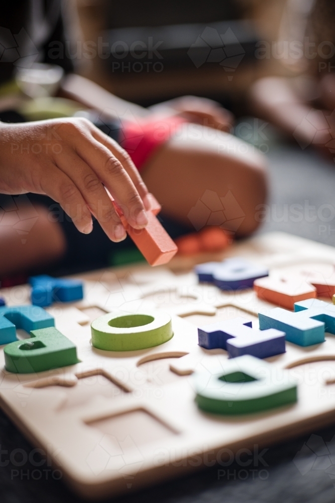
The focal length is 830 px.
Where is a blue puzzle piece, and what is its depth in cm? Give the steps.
Location: (242, 338)
Edges: (198, 332), (284, 344)
Apparent size = √((284 − 198)² + (344 − 332)²) = 87 px
Actual size ≈ 4.9 cm
Depth = focal length × actual size / apparent size = 830 × 4.9 / 87 = 46.7 cm
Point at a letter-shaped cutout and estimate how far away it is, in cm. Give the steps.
Location: (243, 388)
Edges: (195, 390), (296, 385)
Apparent size = √((296 − 195)² + (390 − 385)²) = 101 px
Actual size ≈ 5.1 cm
Depth = focal length × actual size / apparent size = 830 × 5.1 / 101 = 41.9 cm
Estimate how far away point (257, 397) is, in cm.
41.1
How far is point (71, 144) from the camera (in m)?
0.49
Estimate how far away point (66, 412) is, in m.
0.42
